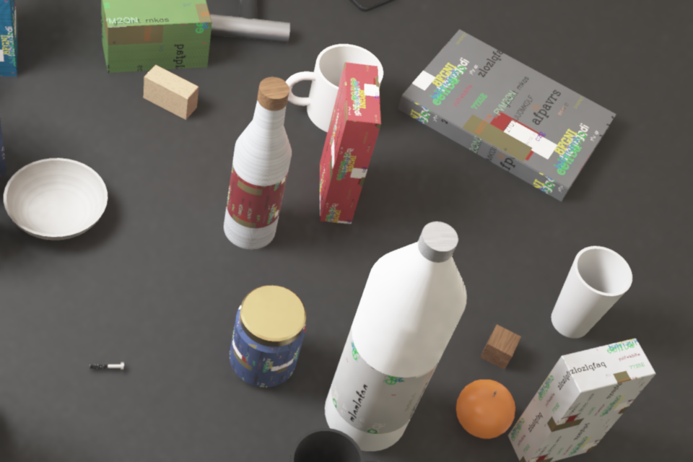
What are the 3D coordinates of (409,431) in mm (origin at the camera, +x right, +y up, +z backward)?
(66, -209, -1092)

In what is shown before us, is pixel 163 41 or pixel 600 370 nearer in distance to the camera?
pixel 600 370

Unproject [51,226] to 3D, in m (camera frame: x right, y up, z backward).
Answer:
(-0.327, 0.005, -1.160)

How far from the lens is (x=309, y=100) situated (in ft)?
4.333

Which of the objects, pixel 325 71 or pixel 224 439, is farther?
pixel 325 71

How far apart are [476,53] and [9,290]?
2.271ft

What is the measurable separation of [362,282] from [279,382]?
0.171 metres

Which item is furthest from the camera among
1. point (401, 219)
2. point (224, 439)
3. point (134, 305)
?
point (401, 219)

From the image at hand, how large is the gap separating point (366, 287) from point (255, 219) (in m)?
0.268

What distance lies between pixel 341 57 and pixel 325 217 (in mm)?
226

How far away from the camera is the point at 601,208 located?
1.331 m

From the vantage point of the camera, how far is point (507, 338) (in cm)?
114.8

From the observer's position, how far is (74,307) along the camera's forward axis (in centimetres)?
110.8

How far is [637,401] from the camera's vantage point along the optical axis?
1.165 m

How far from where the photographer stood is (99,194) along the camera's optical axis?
1.178m

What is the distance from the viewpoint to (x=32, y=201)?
1.175m

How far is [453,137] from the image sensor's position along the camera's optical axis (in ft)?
4.437
